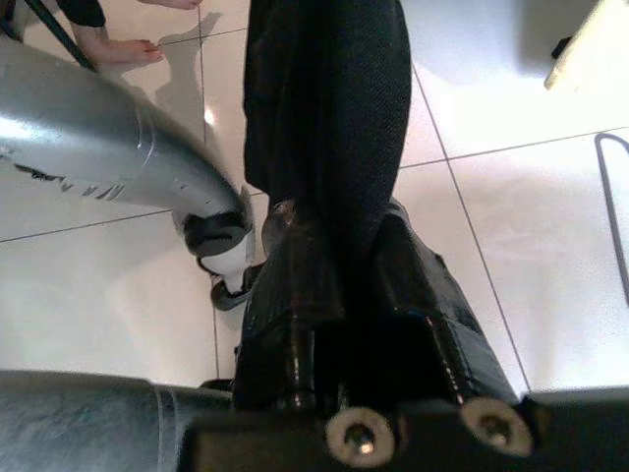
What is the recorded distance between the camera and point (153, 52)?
1.076 m

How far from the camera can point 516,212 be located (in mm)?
804

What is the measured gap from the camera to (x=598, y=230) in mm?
760

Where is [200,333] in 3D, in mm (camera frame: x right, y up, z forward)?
(-215, -196, 752)

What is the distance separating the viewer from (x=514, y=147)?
86.3cm

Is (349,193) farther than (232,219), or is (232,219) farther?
(232,219)

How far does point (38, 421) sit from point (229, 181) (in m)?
0.319

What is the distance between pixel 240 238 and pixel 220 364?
0.323m

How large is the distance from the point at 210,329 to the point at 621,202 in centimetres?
84.7

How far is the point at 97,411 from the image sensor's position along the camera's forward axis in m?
0.208

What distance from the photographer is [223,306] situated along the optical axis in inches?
29.42

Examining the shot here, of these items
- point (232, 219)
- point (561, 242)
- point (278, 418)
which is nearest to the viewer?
point (278, 418)

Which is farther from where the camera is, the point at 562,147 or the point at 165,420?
the point at 562,147

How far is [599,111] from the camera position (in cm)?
86.8

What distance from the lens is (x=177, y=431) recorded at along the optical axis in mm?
239

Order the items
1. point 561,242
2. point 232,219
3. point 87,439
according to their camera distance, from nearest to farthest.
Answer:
point 87,439
point 232,219
point 561,242

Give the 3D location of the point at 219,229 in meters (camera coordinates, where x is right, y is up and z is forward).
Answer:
(-0.114, 0.002, 0.478)

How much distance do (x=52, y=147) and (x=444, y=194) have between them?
0.739m

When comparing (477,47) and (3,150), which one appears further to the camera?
(477,47)

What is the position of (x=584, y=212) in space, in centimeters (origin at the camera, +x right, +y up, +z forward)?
(54.1, 3.7, 78.0)

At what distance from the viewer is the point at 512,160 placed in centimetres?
85.2

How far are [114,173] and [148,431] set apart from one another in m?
0.204
